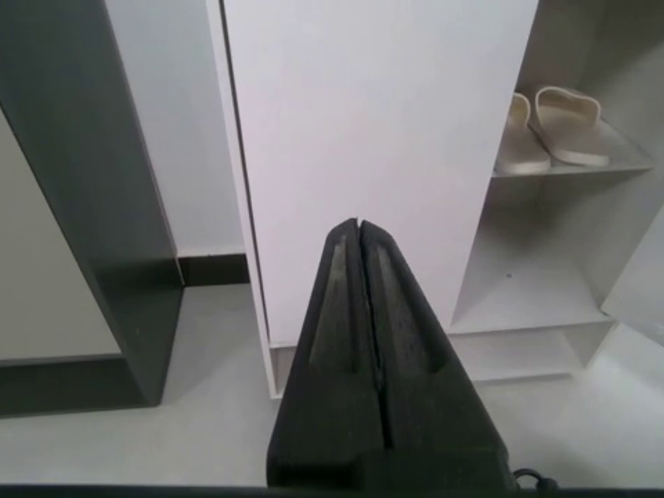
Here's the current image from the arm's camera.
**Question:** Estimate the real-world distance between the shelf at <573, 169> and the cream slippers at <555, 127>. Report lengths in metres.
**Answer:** They're about 0.063 m apart.

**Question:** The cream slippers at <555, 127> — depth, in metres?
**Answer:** I'd estimate 0.551 m.

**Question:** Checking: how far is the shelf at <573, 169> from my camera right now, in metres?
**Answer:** 0.521 m or so.

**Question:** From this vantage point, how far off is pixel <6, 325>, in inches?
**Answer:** It's about 19.8 in away.

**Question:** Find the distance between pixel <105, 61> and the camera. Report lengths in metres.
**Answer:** That's 0.539 m.

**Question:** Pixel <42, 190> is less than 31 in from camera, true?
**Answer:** Yes.

